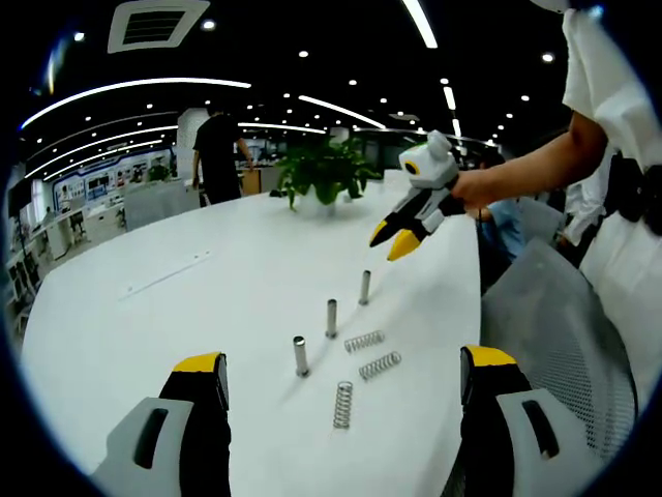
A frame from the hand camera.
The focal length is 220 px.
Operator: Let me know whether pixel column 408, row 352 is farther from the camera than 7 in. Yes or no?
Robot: yes
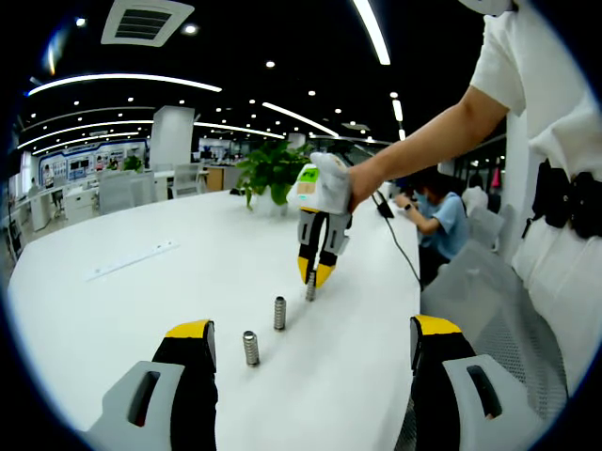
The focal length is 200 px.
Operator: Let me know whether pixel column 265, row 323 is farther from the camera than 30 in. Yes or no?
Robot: no
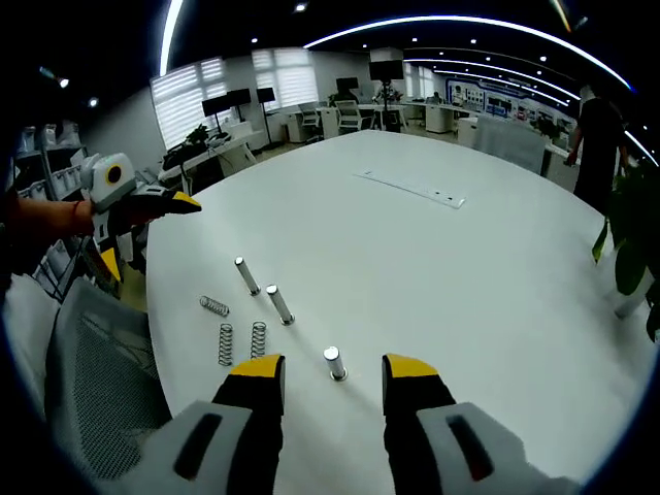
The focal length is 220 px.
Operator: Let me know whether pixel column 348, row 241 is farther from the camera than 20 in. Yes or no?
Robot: no
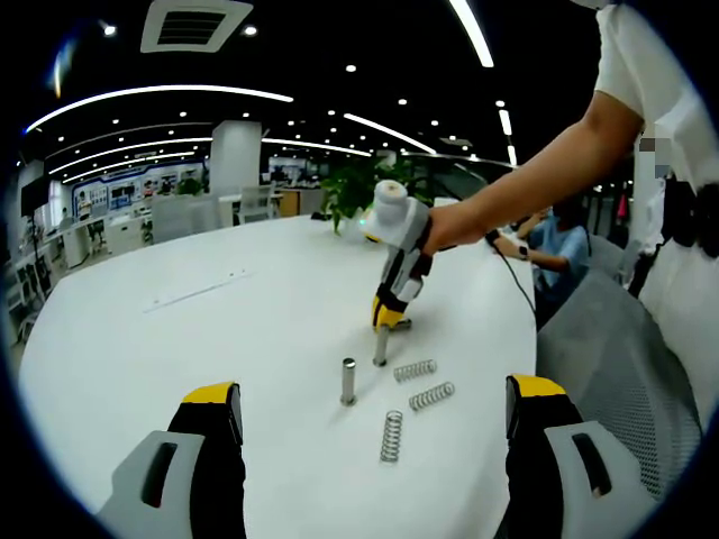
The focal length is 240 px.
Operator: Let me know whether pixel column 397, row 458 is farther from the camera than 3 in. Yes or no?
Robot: yes
